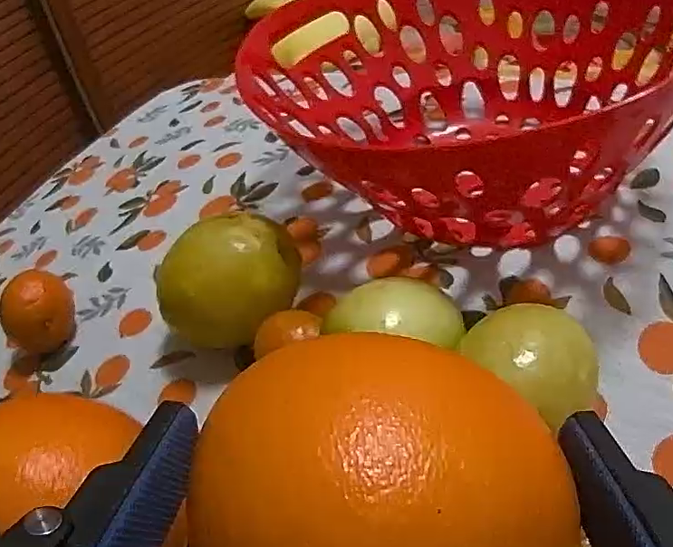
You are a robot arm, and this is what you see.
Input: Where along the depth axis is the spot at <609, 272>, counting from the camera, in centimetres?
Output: 23.5 centimetres.
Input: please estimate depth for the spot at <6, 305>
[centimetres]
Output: 27.3 centimetres.
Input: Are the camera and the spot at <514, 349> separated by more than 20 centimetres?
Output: No.
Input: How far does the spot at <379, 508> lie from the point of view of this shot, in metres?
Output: 0.076 metres.
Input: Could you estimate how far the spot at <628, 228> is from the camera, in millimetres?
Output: 252 millimetres.
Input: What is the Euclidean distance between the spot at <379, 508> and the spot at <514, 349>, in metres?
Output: 0.100 metres.
